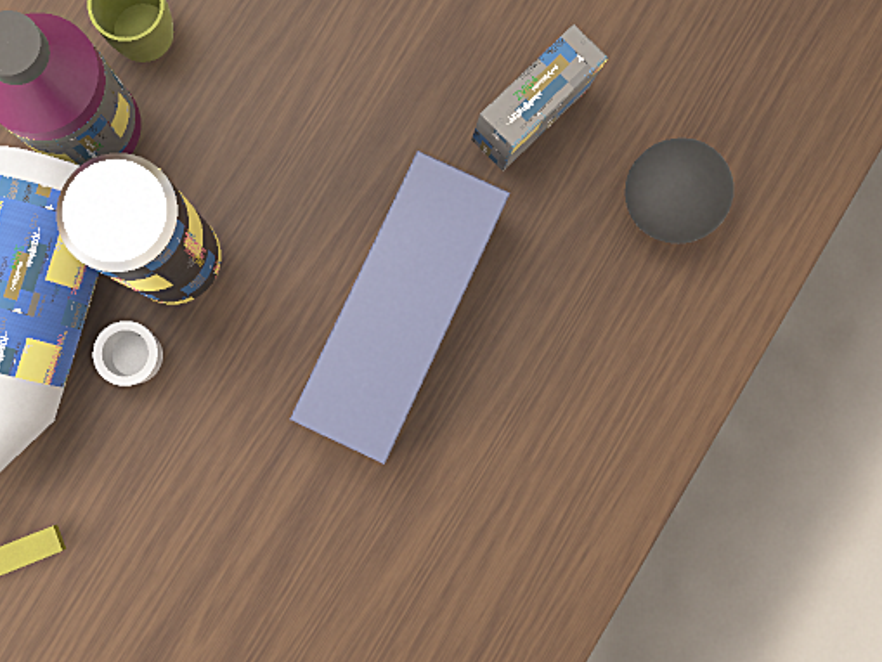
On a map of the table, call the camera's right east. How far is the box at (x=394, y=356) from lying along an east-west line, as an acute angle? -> ~65 degrees
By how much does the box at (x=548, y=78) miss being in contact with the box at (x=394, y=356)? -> ~2.3 cm
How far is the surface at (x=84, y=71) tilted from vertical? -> ~33 degrees
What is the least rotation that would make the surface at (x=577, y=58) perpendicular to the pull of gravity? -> ~0 degrees
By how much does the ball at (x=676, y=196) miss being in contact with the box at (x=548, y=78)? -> ~4.8 cm
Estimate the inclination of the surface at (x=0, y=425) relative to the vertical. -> ~44 degrees
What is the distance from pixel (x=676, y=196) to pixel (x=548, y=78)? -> ~9.0 cm
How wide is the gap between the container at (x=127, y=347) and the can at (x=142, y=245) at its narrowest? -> ~1.5 cm
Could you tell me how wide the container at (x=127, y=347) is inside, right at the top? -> ~2.5 cm
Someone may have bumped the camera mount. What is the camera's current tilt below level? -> ~84 degrees
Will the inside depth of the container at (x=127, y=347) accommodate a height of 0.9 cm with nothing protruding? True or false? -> True
